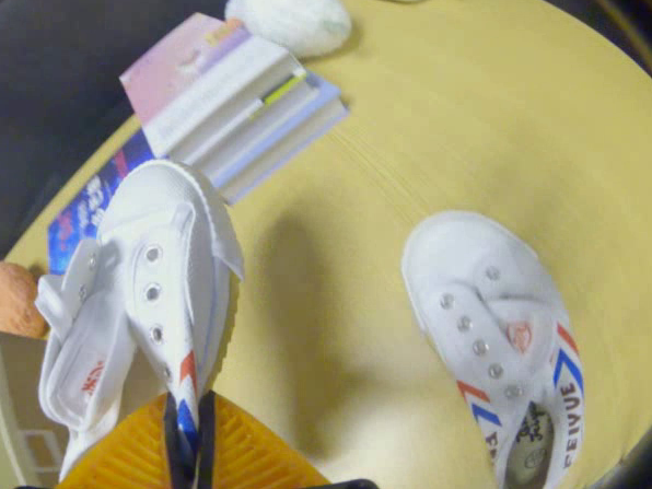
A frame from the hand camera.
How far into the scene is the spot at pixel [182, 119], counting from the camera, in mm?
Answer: 282 mm
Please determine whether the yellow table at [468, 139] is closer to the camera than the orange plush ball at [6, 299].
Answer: yes
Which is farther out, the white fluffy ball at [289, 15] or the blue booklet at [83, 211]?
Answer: the blue booklet
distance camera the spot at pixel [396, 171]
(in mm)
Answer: 301 mm
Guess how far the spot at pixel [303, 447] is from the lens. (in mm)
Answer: 241 mm
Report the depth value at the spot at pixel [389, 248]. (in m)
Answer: 0.281 m
